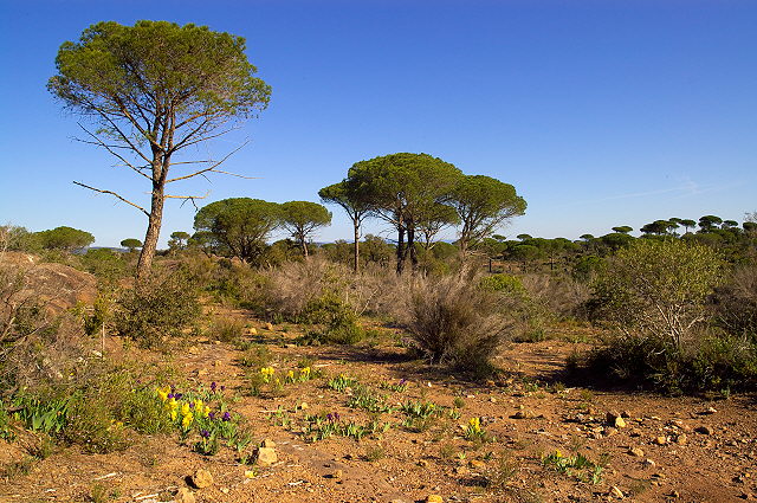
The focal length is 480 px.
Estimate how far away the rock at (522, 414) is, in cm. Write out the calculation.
Edge pixels: (511, 415), (535, 414)
Actual size ~ 29.7 cm
Size in the image = sqrt((535 - 511)**2 + (415 - 414)**2) = 24 px
Distance from the camera = focal length * actual size / size in the image = 480 * 29.7 / 24 = 594.0 cm
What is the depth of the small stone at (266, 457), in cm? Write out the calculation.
Edge pixels: (256, 457), (278, 456)
Actual size ~ 18.2 cm
Size in the image = sqrt((278 - 256)**2 + (457 - 456)**2) = 22 px
Distance from the camera = focal length * actual size / size in the image = 480 * 18.2 / 22 = 397.1 cm
